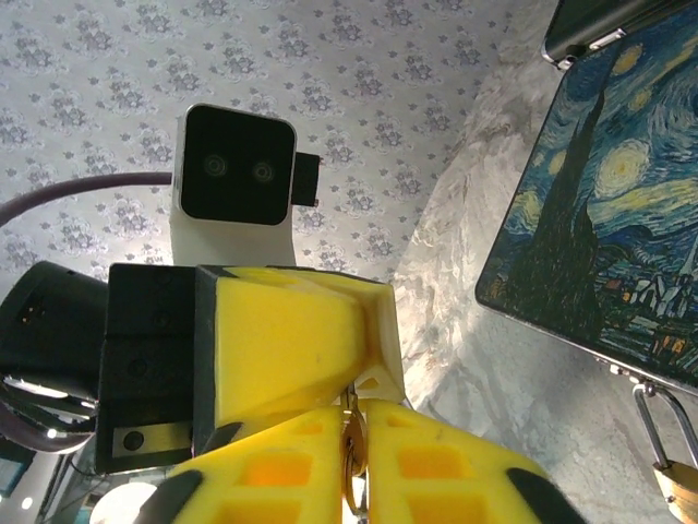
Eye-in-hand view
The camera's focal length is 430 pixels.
The point at (155, 75) sits deeper in the scene than the padlock seen at (678, 487), by 44.5 cm.
distance from the padlock seen at (678, 487) to the point at (621, 96) is roughly 19.4 cm
Measured from the camera, the point at (462, 326) is 45.4 cm away.
